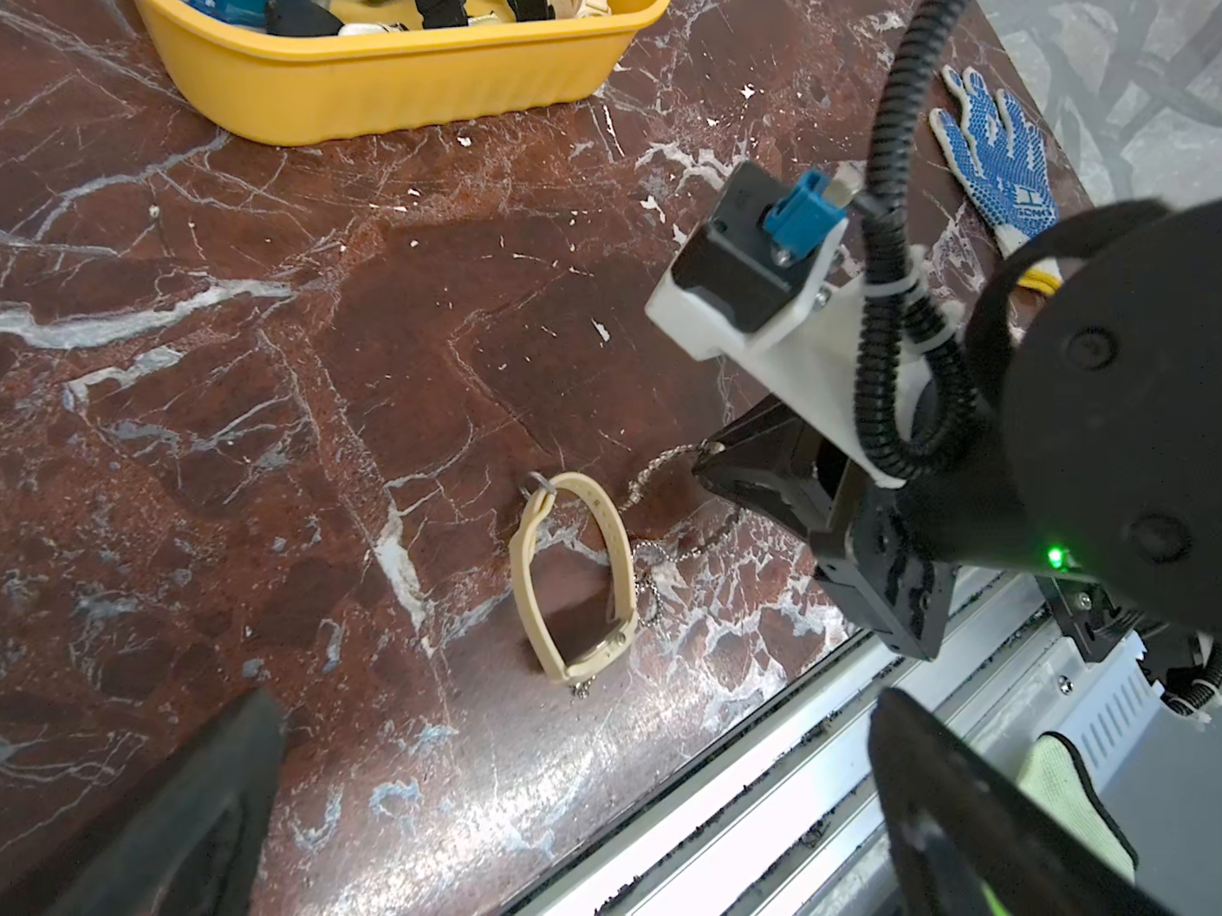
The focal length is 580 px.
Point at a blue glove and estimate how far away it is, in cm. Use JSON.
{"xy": [995, 152], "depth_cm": 51.0}
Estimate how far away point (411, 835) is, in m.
0.20
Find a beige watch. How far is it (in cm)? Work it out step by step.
Pixel: (568, 672)
Edge pixels: (560, 474), (586, 680)
Size in the image = sqrt((586 - 560)^2 + (680 - 474)^2) = 208 px
Real size: about 7.8 cm
Depth = focal length * real size / size in the image = 580 * 7.8 / 208 = 21.8 cm
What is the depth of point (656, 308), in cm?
17.9
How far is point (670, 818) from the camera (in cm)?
23.4
